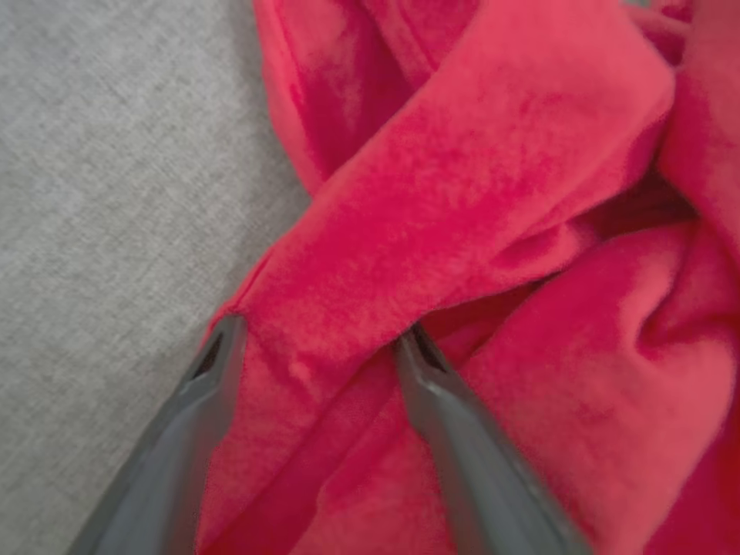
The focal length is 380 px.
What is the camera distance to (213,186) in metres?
0.097

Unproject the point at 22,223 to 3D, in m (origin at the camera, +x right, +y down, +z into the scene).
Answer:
(-0.086, -0.013, 0.082)

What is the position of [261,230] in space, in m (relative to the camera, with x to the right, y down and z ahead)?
(-0.030, -0.013, 0.101)

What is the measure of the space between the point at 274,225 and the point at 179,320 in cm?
3.5

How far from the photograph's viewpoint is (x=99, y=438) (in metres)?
0.088

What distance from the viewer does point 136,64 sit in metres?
0.091

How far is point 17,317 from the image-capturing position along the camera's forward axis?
0.082 metres

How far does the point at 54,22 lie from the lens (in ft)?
0.279

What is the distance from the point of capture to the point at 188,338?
0.095 m

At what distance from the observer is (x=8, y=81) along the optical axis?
0.267ft

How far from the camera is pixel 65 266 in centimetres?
8.5

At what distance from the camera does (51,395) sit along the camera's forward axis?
0.084 metres

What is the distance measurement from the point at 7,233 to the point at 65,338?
0.030 meters

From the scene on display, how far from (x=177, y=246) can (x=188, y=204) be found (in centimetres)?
1.1

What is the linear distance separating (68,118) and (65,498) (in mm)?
97

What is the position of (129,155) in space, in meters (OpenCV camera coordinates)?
(-0.062, -0.032, 0.090)
